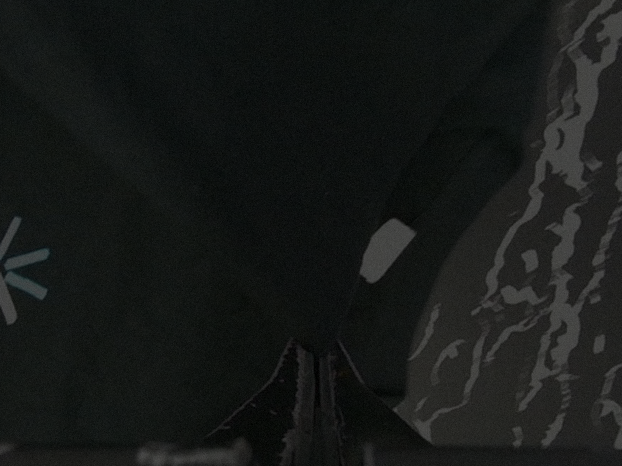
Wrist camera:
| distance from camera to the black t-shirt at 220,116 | 245 millimetres |
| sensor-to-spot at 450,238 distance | 299 millimetres |
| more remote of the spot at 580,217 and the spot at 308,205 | the spot at 580,217 |
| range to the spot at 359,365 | 297 millimetres |
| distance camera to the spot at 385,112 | 268 millimetres |
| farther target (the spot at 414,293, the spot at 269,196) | the spot at 414,293 |
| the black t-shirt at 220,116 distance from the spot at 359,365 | 148 millimetres |
